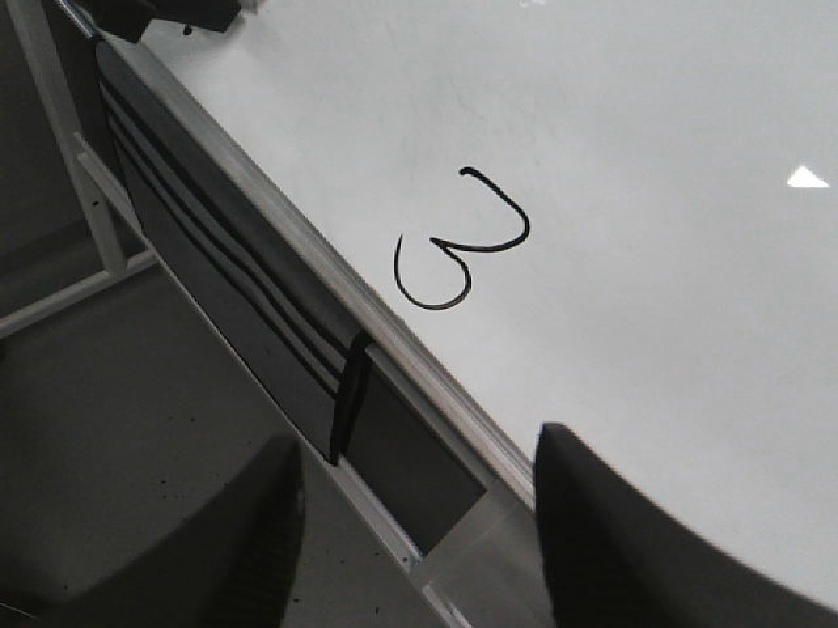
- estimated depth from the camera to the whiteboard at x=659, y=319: 28.1 centimetres.
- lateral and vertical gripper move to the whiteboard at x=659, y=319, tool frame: 10.4 centimetres right; 3.6 centimetres down.
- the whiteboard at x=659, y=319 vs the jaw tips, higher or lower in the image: Higher.
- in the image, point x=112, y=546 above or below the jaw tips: Below.
